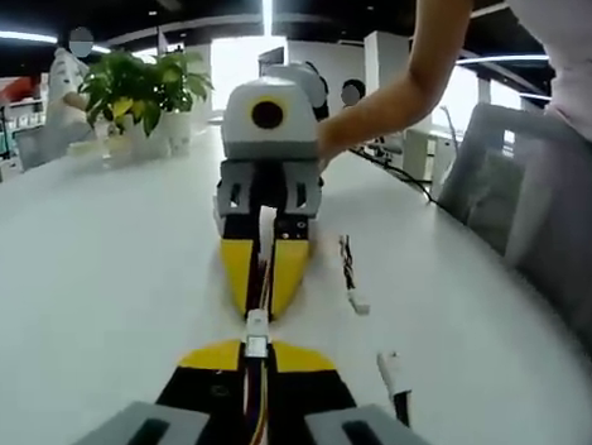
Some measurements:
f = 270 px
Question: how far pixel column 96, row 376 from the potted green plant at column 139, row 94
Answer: 62.5 cm

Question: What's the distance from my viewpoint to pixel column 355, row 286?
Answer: 18.1 cm

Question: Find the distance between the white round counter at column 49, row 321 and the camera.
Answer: 11.0 cm

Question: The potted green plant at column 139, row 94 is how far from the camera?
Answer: 50.1 cm

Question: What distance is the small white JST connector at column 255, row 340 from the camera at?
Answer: 12.2 cm

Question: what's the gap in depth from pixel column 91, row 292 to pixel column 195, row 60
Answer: 43.8 cm

